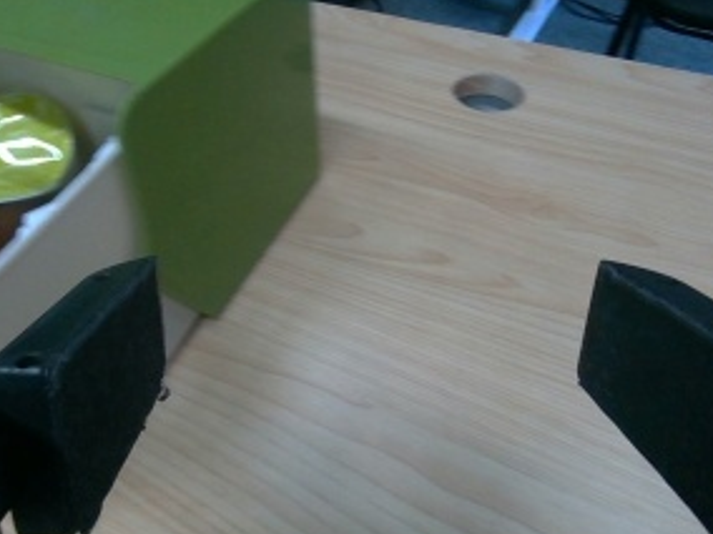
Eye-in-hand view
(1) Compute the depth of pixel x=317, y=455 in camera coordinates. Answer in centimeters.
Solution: Approx. 22.3 cm.
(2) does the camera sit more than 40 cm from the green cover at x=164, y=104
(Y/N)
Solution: N.
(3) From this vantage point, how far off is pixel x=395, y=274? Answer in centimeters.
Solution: Approx. 28.6 cm.
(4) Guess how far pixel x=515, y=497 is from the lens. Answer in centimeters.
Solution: Approx. 21.4 cm.
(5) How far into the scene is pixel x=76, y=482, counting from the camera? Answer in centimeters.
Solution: Approx. 6.4 cm.
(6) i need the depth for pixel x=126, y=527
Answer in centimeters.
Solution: Approx. 20.3 cm.
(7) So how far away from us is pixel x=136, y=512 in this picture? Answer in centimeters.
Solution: Approx. 20.7 cm.
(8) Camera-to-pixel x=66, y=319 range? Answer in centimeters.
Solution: Approx. 6.9 cm.
